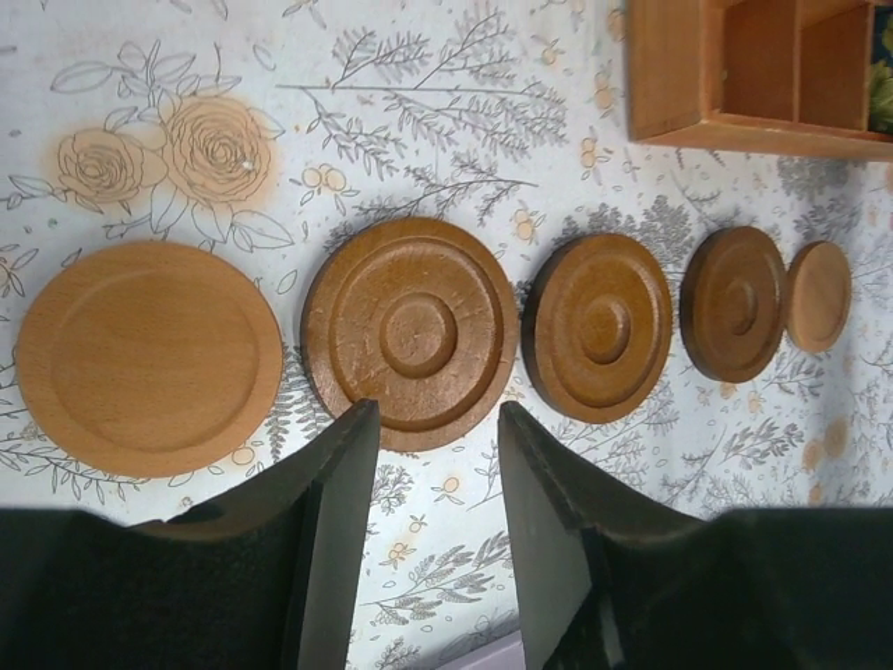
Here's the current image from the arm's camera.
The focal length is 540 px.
Question: how far sideways is the coaster seen at 149,345 from the tool tip
Answer: 10.8 cm to the left

Question: how far do the fingers have to go forward to get to the coaster seen at 149,345
Answer: ~4.7 cm

